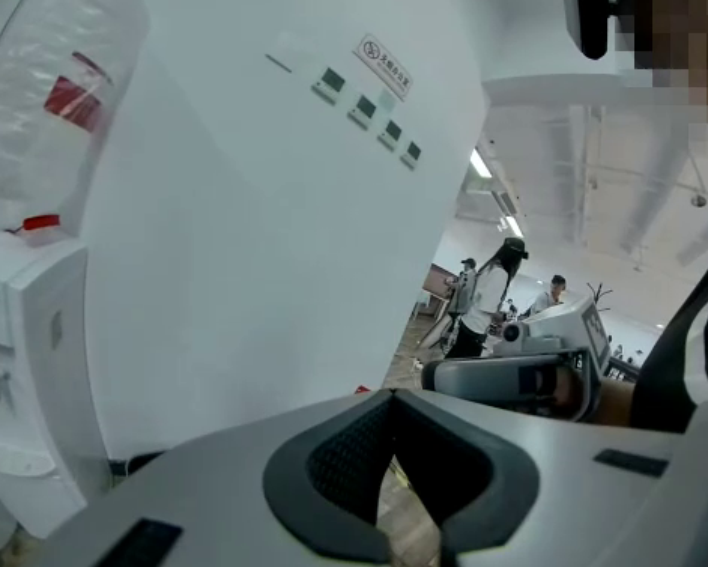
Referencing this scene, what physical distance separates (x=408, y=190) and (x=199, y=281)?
2.522ft

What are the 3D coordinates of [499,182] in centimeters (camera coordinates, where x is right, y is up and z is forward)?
(242.1, 173.1, 315.9)

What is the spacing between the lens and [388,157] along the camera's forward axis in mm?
738

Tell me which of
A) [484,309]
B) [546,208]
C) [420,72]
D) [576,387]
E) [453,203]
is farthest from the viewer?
[546,208]

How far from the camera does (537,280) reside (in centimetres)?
414.6

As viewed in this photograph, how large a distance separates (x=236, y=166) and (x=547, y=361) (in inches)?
26.80

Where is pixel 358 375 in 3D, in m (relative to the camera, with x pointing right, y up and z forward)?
(0.014, -0.425, 1.012)

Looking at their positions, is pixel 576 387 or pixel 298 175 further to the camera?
pixel 298 175

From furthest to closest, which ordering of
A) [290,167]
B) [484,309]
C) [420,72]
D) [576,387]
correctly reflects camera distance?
[484,309], [420,72], [290,167], [576,387]

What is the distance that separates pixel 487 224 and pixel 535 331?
17.301ft

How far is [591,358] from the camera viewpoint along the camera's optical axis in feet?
0.381

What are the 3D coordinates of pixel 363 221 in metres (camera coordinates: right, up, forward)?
(0.029, 0.214, 0.772)

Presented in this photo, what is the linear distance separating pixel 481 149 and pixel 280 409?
12.865 ft

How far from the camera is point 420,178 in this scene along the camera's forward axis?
84.8 cm

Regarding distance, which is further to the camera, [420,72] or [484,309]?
[484,309]

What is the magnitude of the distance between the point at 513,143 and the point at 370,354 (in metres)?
3.681

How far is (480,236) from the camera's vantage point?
4.476 metres

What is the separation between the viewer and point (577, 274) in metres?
3.629

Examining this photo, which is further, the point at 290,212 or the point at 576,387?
the point at 290,212

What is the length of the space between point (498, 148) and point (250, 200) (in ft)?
12.847

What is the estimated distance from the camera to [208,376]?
0.625 meters

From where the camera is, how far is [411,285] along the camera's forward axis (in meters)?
1.027

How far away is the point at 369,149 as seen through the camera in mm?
689
